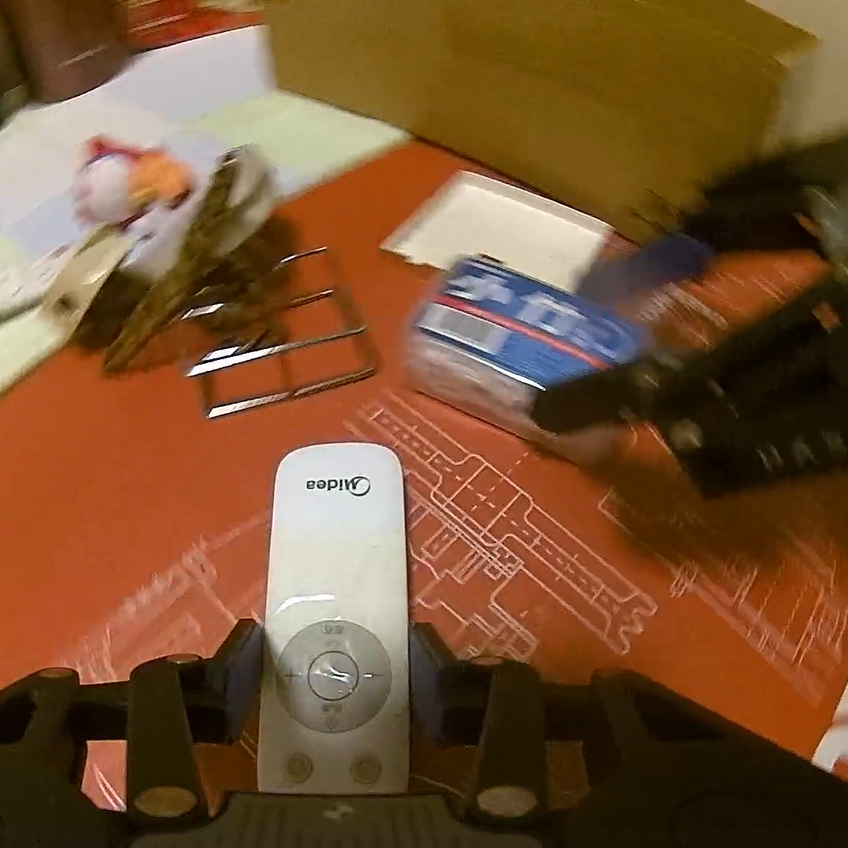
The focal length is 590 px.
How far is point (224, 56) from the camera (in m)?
0.414
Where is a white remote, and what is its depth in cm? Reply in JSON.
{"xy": [333, 732], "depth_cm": 14.0}
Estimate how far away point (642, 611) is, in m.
0.171
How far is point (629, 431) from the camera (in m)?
0.203
